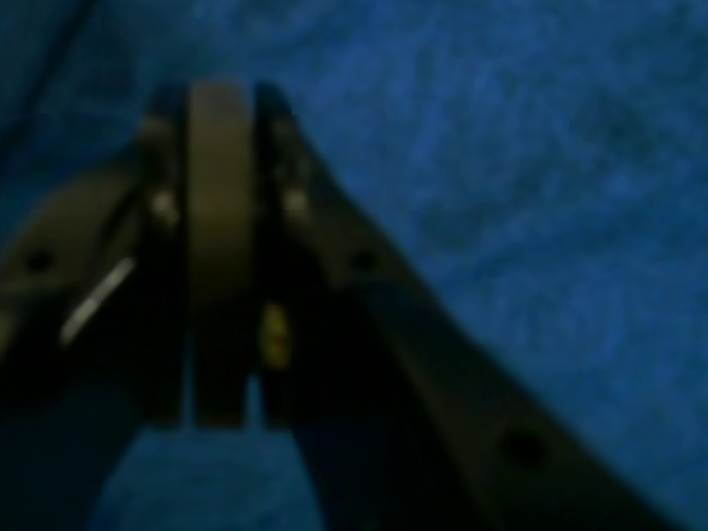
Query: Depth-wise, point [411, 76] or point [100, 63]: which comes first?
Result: point [100, 63]
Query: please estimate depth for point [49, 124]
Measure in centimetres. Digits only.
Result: 12.5
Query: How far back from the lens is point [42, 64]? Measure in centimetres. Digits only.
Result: 12.3
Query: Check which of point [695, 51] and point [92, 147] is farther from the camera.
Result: point [695, 51]
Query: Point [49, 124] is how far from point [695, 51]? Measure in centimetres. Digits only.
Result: 12.5
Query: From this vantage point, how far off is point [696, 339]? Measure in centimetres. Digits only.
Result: 18.6
